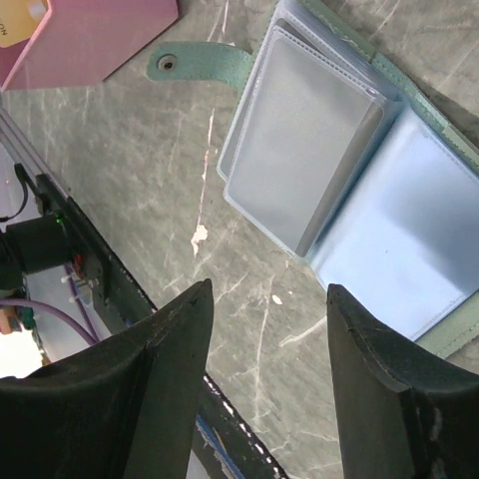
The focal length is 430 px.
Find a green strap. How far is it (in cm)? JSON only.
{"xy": [184, 60], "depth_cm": 21.1}
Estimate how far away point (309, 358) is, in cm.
25.4
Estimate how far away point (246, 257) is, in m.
0.27
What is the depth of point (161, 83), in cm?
28.9
